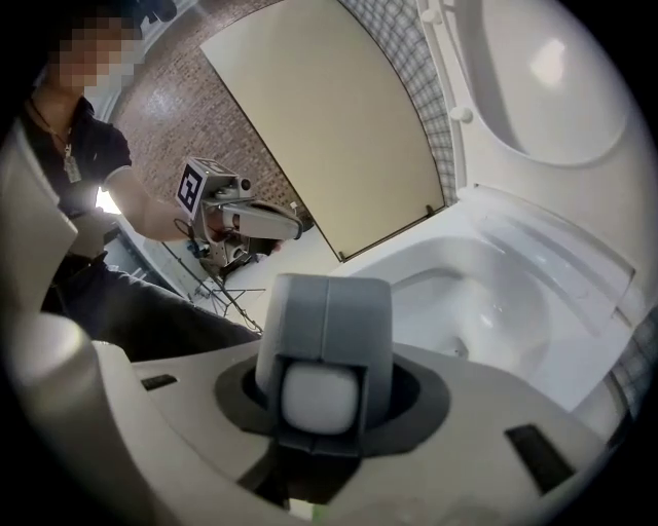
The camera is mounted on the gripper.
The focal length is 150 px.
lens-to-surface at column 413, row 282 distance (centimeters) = 33.5
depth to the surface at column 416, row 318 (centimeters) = 34.5
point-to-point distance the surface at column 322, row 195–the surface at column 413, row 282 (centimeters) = 73.8
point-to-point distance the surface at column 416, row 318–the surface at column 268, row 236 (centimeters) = 37.6
